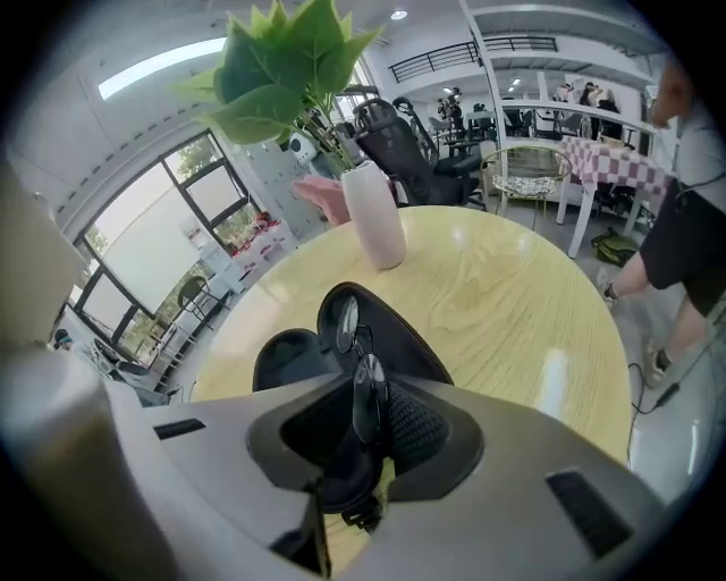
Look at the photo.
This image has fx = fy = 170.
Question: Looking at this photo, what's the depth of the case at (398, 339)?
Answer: Roughly 4.7 in.

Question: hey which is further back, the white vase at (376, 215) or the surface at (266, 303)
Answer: The surface at (266, 303).

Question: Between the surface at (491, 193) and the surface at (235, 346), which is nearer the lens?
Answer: The surface at (235, 346).

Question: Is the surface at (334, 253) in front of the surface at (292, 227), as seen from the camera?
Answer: Yep.

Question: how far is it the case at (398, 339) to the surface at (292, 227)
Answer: Roughly 118.0 in.

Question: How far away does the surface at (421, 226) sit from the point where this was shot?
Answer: Roughly 10.7 in.

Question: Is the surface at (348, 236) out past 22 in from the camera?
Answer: Nope.

